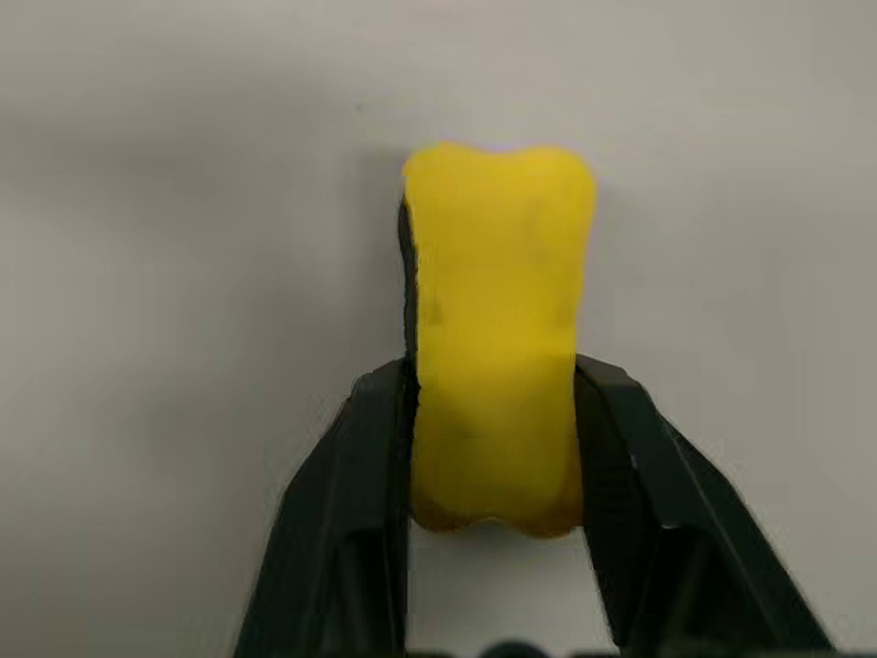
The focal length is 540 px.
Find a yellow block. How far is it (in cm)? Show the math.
Pixel: (500, 220)
Endpoints: (487, 518), (501, 154)
Apparent size = sqrt((501 - 487)**2 + (518 - 154)**2) = 364 px
Physical size ~ 6.4 cm
Depth = focal length * physical size / apparent size = 540 * 6.4 / 364 = 9.5 cm
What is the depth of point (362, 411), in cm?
7.7
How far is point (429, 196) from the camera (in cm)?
9.3
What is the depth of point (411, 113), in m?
0.128
